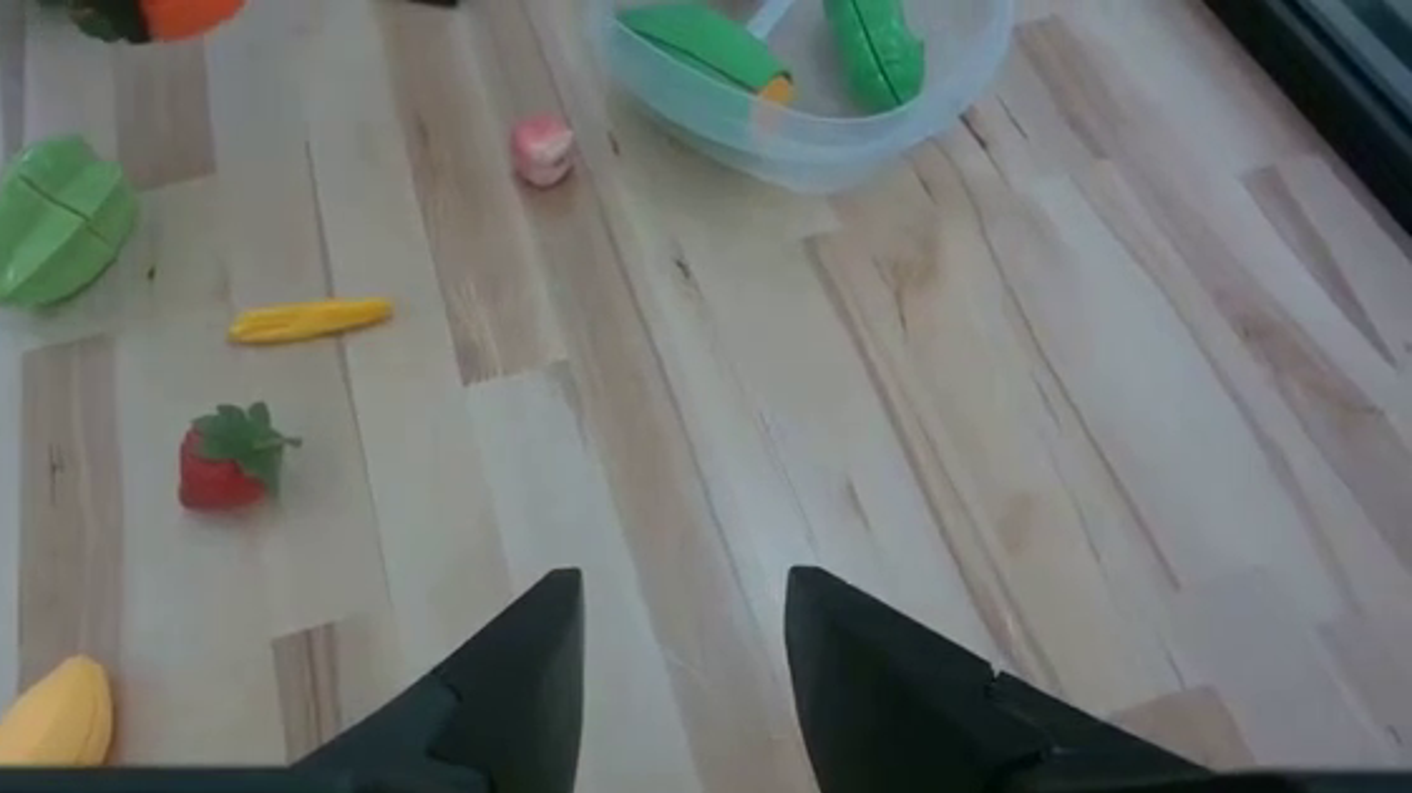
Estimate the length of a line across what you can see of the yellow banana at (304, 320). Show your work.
True size ≈ 6.7 cm
Edge pixels: (229, 330), (391, 310)
Apparent size = √((391 − 229)² + (330 − 310)²) = 163 px
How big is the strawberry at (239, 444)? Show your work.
True size ≈ 3.6 cm
Edge pixels: (239, 409), (239, 507)
Apparent size = 507 − 409 = 98 px
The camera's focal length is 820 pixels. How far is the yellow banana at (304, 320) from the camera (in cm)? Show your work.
Depth = focal length × true size / apparent size = 820 × 6.7 / 163 = 33.7 cm
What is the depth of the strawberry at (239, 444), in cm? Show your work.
Depth = focal length × true size / apparent size = 820 × 3.6 / 98 = 30.1 cm
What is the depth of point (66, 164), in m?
0.339
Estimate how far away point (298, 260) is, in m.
0.359
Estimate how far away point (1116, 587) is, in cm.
29.1
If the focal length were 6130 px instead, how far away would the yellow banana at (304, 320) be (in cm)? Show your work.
Depth = focal length × true size / apparent size = 6130 × 6.7 / 163 = 252.0 cm
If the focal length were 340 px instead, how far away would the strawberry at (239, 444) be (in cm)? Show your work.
Depth = focal length × true size / apparent size = 340 × 3.6 / 98 = 12.5 cm
